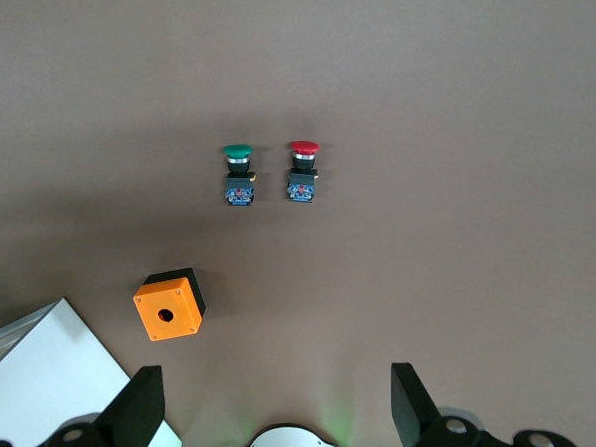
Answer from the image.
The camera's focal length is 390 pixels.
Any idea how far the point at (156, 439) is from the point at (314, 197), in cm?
49.6
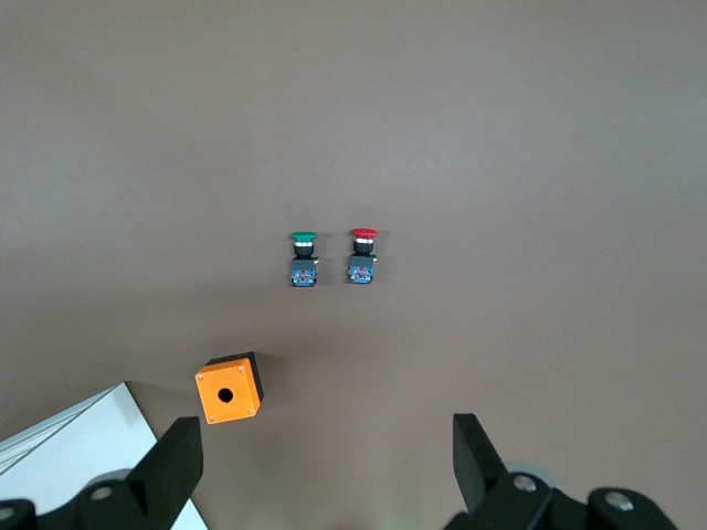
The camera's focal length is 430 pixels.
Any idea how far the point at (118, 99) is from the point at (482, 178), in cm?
54.6
